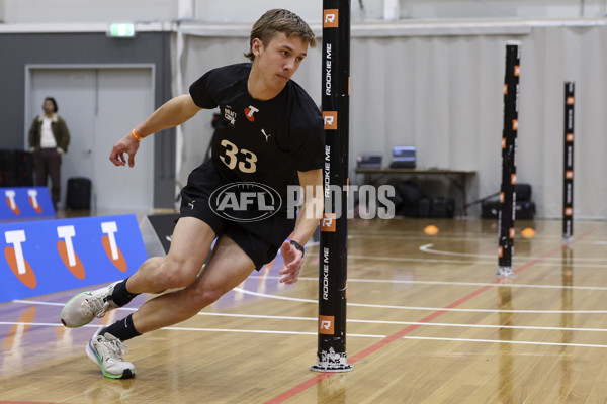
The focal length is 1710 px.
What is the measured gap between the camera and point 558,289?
15125 mm

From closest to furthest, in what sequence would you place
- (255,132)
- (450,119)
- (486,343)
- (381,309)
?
1. (255,132)
2. (486,343)
3. (381,309)
4. (450,119)

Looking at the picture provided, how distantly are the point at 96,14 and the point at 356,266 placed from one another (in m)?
21.4

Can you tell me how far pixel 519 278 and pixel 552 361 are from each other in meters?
7.43

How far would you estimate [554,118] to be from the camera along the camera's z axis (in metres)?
34.7

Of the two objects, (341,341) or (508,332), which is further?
(508,332)

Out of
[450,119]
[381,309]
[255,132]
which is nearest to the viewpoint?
[255,132]

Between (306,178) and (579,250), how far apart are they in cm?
1450

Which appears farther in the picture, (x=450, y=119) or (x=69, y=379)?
(x=450, y=119)

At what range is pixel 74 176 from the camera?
39.1 m

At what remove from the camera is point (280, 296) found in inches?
561

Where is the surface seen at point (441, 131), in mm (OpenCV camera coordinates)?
(2901, -1477, 35906)

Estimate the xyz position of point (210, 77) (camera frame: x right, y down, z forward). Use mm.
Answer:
(-451, -609, 8336)

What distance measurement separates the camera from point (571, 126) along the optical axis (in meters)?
23.2

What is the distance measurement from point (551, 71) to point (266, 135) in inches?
1077

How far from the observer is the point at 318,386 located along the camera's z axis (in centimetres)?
802

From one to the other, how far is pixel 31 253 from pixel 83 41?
82.4 ft

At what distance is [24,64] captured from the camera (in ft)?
127

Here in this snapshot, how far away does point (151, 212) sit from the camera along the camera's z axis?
35.2m

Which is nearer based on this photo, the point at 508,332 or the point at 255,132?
the point at 255,132

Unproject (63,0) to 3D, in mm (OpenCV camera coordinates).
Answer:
(-5491, -4612, 39062)

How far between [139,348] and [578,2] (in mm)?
26135

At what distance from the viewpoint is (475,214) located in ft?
117
